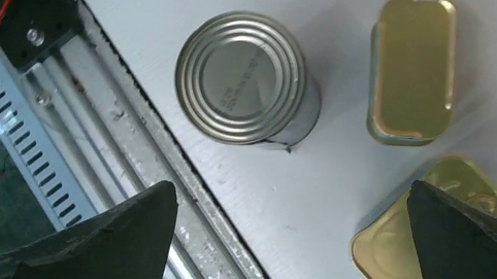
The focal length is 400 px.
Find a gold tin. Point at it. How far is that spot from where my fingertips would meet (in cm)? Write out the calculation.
Where the fingertips would meet: pixel (290, 190), depth ≈ 14.9 cm
Gold tin: pixel (412, 37), depth ≈ 26.2 cm
Ahead = object depth − fingertip depth = 26.2 − 14.9 = 11.3 cm
Right of the fingertips ≈ 7.8 cm
Down from the fingertips ≈ -8.7 cm
Total distance = √(ahead² + right² + down²) = √(11.3² + 7.8² + (-8.7)²) = 16.3 cm
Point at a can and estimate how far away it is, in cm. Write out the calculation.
Pixel: (247, 91)
Edge pixels: (242, 145), (255, 14)
Span in pixels = √((255 − 242)² + (145 − 14)²) = 132 px
Real span ≈ 7.1 cm
Distance = focal length × real span / span in pixels = 400 × 7.1 / 132 = 21.5 cm
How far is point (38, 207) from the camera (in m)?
0.343
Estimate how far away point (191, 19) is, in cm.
33.3
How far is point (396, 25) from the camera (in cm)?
26.4
